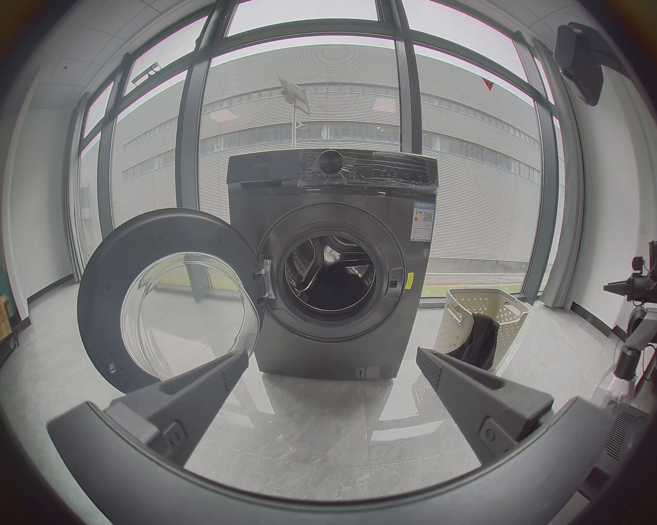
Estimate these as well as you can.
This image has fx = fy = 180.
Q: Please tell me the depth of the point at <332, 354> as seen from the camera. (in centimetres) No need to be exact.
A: about 61 centimetres
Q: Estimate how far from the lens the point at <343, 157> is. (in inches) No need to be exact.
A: about 16 inches
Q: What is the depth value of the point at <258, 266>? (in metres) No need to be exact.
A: about 0.47 metres
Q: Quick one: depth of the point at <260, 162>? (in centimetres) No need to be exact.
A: about 42 centimetres
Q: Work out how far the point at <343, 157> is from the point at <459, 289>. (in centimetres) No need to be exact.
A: about 78 centimetres
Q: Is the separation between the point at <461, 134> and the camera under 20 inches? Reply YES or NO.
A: NO
